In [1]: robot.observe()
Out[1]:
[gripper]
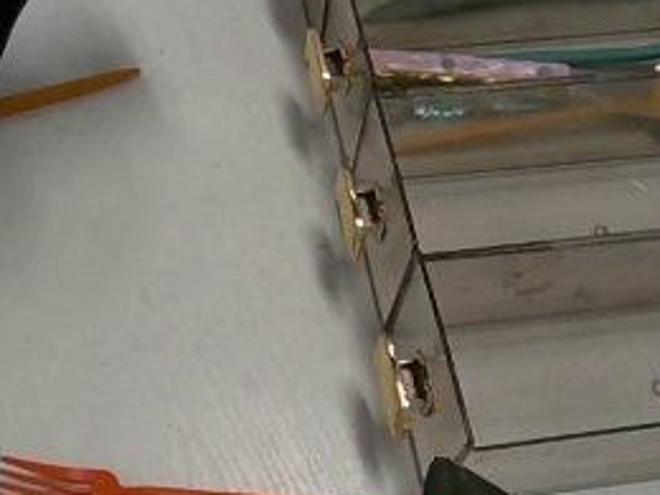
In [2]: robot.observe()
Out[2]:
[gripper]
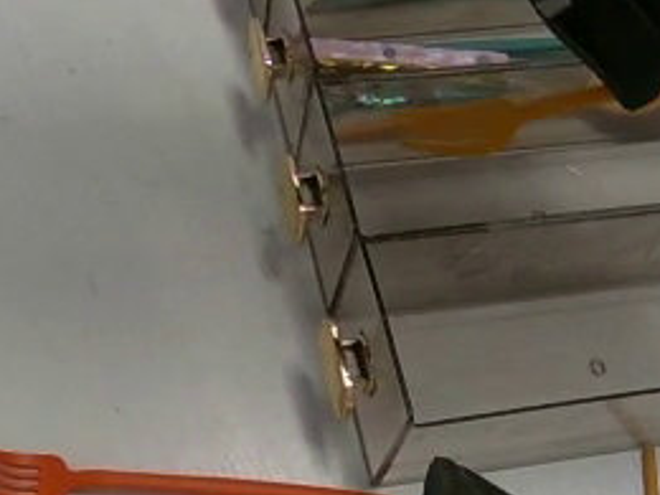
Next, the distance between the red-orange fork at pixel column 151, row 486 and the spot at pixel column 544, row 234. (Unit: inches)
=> Around 7.3 in
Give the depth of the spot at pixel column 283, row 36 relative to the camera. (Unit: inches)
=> Around 18.4 in
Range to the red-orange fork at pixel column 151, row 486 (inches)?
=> Around 14.7 in
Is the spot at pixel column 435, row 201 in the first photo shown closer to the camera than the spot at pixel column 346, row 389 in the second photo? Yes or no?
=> No
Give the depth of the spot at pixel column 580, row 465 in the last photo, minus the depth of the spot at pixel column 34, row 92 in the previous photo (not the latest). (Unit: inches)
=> -2.6 in
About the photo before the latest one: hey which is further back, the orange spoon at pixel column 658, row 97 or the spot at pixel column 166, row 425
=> The orange spoon at pixel column 658, row 97
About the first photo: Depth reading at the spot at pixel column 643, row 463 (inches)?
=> Around 15.2 in
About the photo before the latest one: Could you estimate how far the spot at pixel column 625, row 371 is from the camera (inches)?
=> Around 17.1 in
